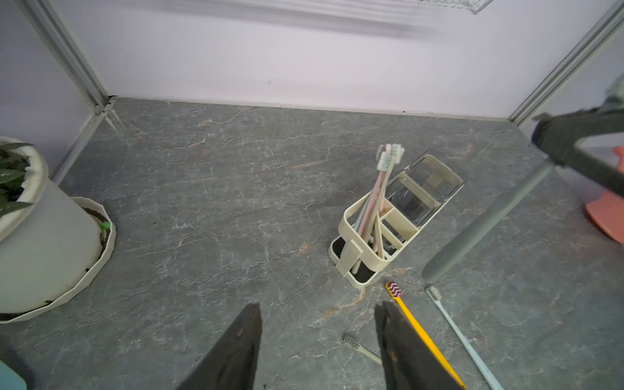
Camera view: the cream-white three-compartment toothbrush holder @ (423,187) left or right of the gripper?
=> Right
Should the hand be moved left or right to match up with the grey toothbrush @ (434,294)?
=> Right
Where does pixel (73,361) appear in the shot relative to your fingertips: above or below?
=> Below
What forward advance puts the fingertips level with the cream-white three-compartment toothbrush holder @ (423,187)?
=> 25.0 cm
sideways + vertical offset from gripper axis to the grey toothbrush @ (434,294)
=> 18.7 cm right, 20.0 cm down
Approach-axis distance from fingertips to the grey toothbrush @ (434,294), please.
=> 17.5 cm
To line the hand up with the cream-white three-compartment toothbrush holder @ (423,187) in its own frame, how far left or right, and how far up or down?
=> 17.2 cm right, 6.3 cm down
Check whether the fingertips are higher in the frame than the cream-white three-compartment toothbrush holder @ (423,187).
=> No
